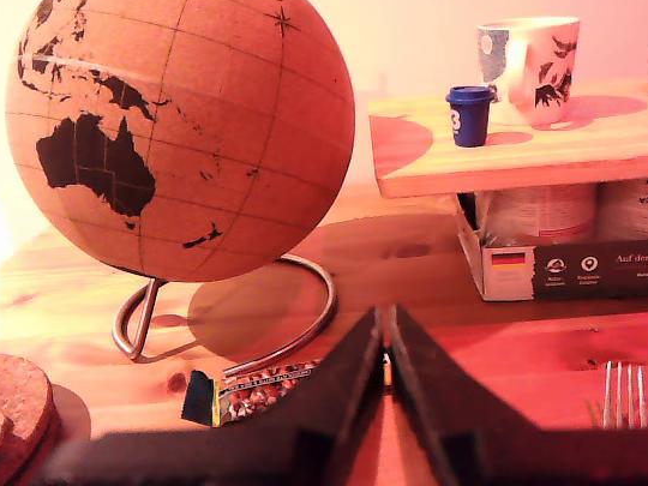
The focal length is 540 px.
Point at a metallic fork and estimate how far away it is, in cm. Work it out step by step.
Location: (613, 414)
Endpoints: (605, 395), (643, 395)
Size in the image = 643 - 605 = 38 px
Physical size: about 2.3 cm
Depth = focal length * physical size / size in the image = 540 * 2.3 / 38 = 32.7 cm
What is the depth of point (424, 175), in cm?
36.7
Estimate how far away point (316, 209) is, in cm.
39.3
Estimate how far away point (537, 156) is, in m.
0.377
